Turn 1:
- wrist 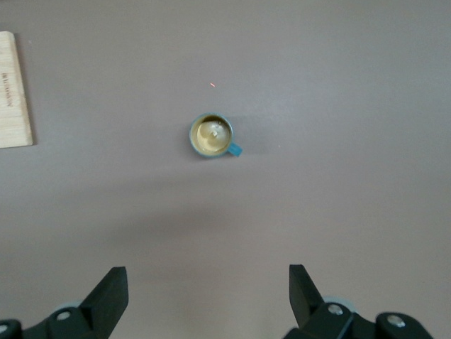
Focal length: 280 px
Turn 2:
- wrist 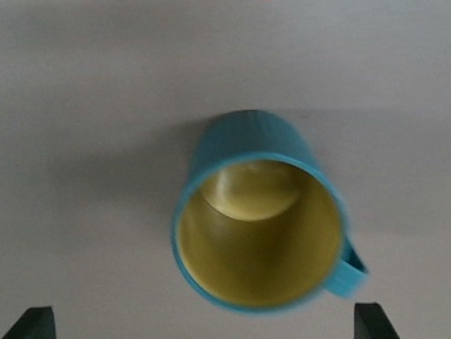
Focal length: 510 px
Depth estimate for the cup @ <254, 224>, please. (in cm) Approximately 33.8 centimeters.
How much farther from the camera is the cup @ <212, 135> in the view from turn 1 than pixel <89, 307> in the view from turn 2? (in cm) 24.0 centimeters.
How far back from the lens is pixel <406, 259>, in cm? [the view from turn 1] Approximately 63.0 centimeters.
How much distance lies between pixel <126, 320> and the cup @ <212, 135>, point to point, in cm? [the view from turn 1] Approximately 49.2 centimeters.
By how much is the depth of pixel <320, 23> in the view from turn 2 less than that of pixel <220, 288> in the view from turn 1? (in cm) 35.0 centimeters.
